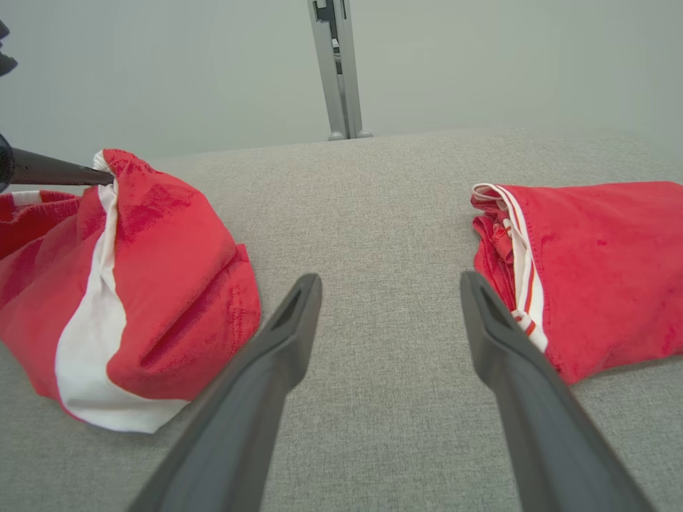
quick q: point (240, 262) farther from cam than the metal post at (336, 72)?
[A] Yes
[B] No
[B]
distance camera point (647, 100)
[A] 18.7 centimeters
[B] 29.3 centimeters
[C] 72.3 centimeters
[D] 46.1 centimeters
[C]
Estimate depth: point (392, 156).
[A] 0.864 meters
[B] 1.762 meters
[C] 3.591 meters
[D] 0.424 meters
[D]
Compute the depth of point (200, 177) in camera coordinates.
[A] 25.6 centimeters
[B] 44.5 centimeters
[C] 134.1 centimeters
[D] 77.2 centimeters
[B]
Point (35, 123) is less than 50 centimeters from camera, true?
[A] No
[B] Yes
[A]
